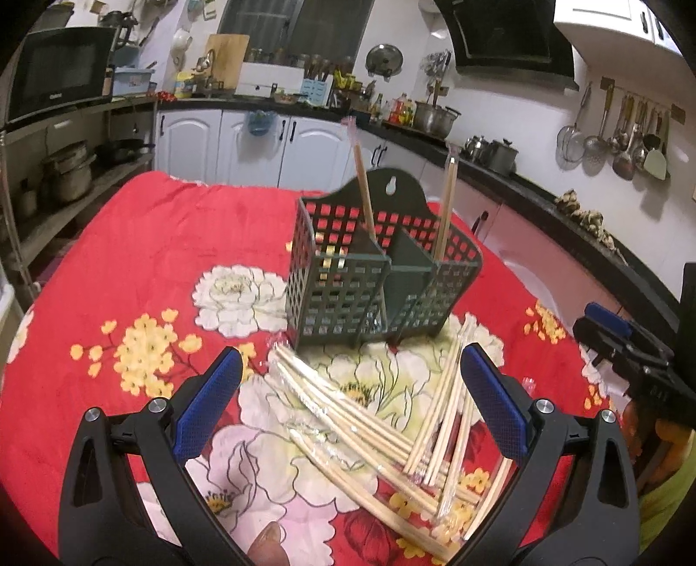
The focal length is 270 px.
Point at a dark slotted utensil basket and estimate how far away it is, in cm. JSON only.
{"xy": [339, 270], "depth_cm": 19.7}
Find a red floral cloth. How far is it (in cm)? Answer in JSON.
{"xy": [143, 256], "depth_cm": 26.5}
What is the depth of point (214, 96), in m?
1.412
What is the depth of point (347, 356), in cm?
24.5
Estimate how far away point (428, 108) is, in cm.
115.0
